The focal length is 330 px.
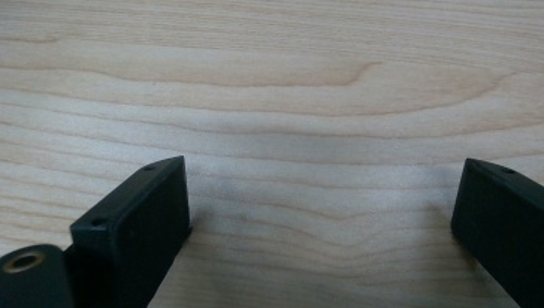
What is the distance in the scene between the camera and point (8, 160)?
11.7cm

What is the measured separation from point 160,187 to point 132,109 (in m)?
0.061

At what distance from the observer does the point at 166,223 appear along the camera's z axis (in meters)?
0.078

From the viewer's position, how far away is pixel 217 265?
3.78 inches

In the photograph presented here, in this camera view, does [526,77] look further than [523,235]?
Yes

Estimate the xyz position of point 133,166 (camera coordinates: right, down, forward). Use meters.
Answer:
(-0.047, 0.004, 0.113)

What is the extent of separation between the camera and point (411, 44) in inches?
5.29

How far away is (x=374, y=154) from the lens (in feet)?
0.363

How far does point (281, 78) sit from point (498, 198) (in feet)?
0.278

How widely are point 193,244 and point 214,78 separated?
2.56 inches

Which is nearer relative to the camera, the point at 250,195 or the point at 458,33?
the point at 250,195

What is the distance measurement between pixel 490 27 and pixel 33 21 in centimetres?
20.2

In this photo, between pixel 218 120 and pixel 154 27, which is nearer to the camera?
pixel 218 120

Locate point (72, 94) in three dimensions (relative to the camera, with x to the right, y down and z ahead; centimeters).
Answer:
(-7.7, -2.3, 12.9)

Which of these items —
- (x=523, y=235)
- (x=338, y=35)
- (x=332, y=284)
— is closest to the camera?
(x=523, y=235)

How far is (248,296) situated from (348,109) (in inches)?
2.86

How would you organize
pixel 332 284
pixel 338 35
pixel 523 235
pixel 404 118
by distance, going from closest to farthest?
pixel 523 235
pixel 332 284
pixel 404 118
pixel 338 35

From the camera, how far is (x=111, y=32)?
0.477ft

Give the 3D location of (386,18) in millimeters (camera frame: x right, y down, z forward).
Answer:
(51, -60, 142)

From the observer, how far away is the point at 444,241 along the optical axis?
0.096m

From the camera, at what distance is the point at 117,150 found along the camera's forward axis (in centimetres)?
11.6

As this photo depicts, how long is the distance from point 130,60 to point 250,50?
4.9 cm

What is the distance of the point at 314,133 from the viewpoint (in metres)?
0.116
